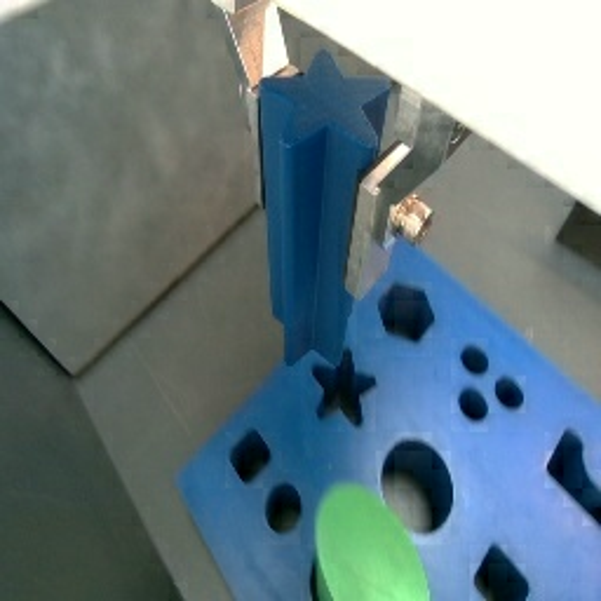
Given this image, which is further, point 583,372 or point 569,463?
point 583,372

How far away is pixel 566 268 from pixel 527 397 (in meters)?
0.168

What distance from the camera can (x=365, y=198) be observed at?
0.344ft

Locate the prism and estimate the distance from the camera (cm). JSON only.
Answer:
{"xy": [313, 224], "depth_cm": 13.0}

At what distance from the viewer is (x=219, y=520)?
22.2 centimetres

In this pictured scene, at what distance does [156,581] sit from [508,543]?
0.218 meters

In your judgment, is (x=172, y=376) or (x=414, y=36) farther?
(x=172, y=376)

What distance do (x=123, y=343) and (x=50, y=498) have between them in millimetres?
145

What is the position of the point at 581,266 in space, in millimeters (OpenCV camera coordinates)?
(279, -27, 353)

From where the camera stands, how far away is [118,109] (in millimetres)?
333

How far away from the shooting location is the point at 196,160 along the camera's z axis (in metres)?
0.371

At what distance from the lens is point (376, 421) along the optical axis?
9.62 inches

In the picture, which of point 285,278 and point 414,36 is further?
point 285,278

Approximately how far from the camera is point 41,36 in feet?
0.986

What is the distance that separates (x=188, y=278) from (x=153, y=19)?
0.186 meters

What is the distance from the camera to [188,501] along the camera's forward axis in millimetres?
228

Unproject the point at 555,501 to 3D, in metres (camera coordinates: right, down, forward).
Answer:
(0.156, 0.088, 0.216)

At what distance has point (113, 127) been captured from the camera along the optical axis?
0.332 m
